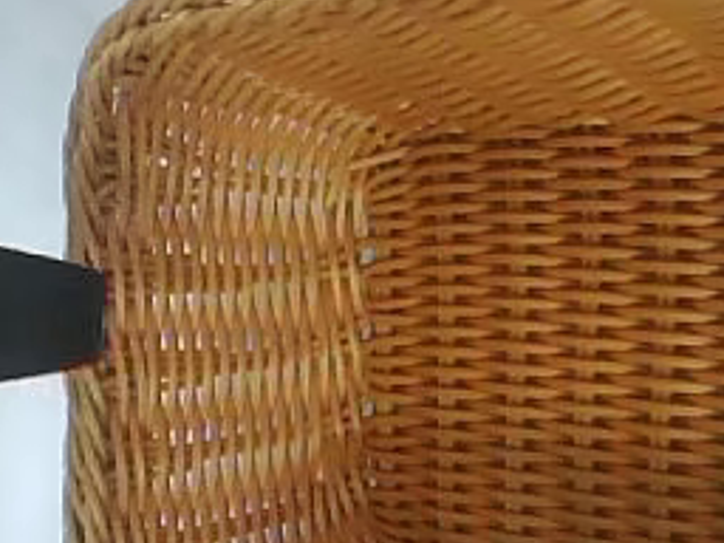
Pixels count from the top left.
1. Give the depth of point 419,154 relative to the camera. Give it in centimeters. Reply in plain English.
Point 419,154 is at a depth of 37.3 cm.
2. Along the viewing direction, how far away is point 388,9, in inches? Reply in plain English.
The estimated depth of point 388,9 from the camera is 11.4 in.
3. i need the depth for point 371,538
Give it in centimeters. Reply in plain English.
Point 371,538 appears at a camera distance of 38.9 cm.
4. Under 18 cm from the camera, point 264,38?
No
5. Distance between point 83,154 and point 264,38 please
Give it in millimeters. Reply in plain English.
Point 264,38 lies at a distance from point 83,154 of about 62 mm.
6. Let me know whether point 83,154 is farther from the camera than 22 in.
No
